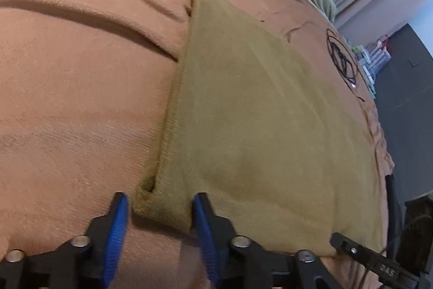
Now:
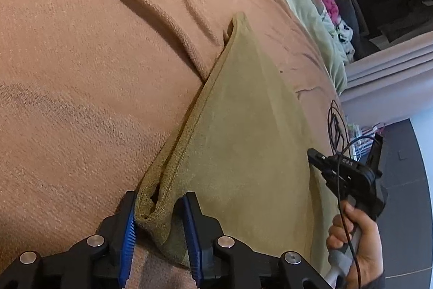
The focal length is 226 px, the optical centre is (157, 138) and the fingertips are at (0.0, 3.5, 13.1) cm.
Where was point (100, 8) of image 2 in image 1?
[55, 37]
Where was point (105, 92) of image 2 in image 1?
[81, 109]
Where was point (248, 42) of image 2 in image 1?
[212, 7]
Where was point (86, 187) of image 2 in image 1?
[92, 199]
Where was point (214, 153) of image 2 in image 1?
[204, 126]
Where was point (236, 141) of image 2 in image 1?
[226, 107]
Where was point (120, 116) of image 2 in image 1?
[100, 125]
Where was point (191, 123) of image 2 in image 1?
[171, 107]
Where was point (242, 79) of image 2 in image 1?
[215, 45]
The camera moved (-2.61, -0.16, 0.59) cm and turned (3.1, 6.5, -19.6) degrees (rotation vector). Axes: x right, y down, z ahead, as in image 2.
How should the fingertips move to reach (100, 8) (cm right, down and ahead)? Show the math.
In image 1: (55, 37)
Lens distortion: noticeable, but triangulation still works here
Without the rotation = (55, 37) rotated by (-3.1, -6.5, 19.6) degrees = (66, 13)
Disparity in x = 66 - 100 = -34 px
Pixels from centre = 66 - 157 = -91 px
Depth = (focal length × move right - pixels from centre × move ahead) / disparity = (226 × (-2.61) - (-91) × 0.59) / (-34) = (-589.86 - (-53.69)) / (-34) = -536.17 / (-34) = 15.8 cm
Right of the camera ≈ -4.6 cm
Down from the camera ≈ -10.6 cm
Offset = (right, down, depth) - fingertips = (-4.6, -10.6, 15.8) - (0.0, 3.5, 13.1) = (-4.6, -14.1, 2.7) cm
Would the fingertips close on that exact spot? no
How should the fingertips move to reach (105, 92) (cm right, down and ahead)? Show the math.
In image 1: (81, 109)
Lens distortion: small
Without the rotation = (81, 109) rotated by (-3.1, -6.5, 19.6) degrees = (65, 91)
Disparity in x = 65 - 105 = -40 px
Pixels from centre = 65 - 157 = -92 px
Depth = (focal length × move right - pixels from centre × move ahead) / disparity = (226 × (-2.61) - (-92) × 0.59) / (-40) = (-589.86 - (-54.28)) / (-40) = -535.58 / (-40) = 13.4 cm
Right of the camera = (x - centre x) × depth / focal length = (105 - 157) × 13.4 / 226 = -3.1 cm
Down from the camera = (y - centre y) × depth / focal length = (92 - 138) × 13.4 / 226 = -2.7 cm
Offset = (right, down, depth) - fingertips = (-3.1, -2.7, 13.4) - (0.0, 3.5, 13.1) = (-3.1, -6.2, 0.3) cm
Would the fingertips close on that exact spot? no
